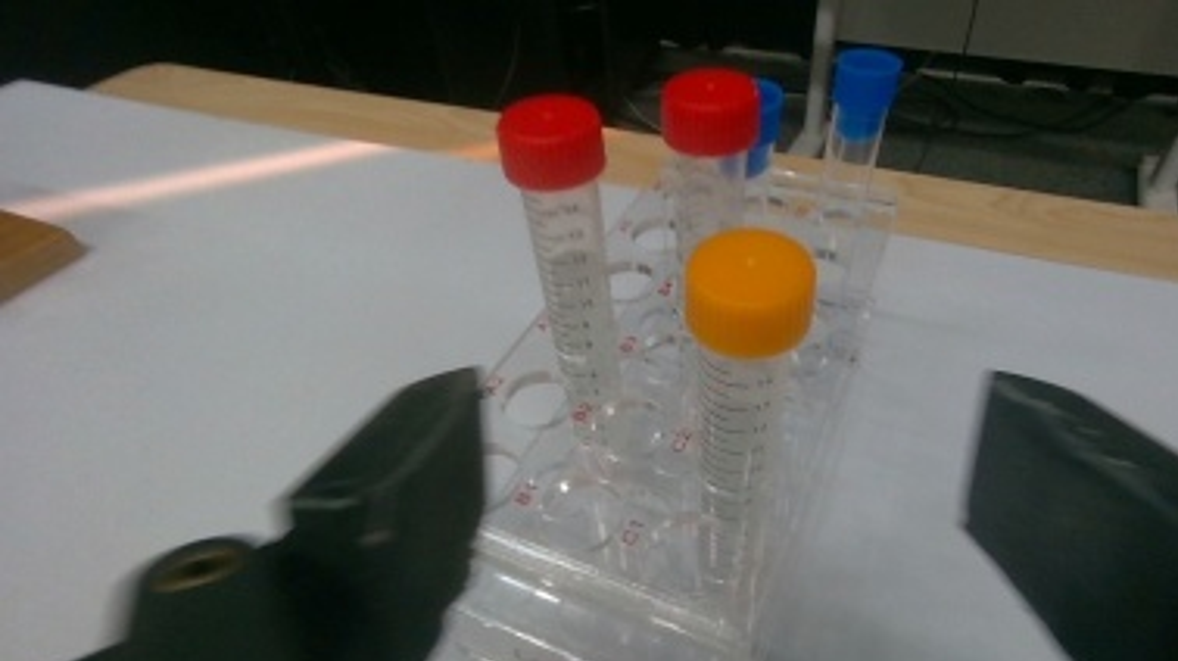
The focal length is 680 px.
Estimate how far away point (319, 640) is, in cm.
6.6
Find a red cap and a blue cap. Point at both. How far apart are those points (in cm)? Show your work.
Red cap: at (546, 132), depth ≈ 12.9 cm
Blue cap: at (867, 70), depth ≈ 16.9 cm
Gap in the image plane ≈ 8.0 cm
Depth gap = 16.9 - 12.9 = 4.0 cm
Distance = √(gap in the image plane² + depth gap²) = √(8.0² + 4.0²) = 8.9 cm
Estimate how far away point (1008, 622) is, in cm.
18.7
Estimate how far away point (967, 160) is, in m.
1.596
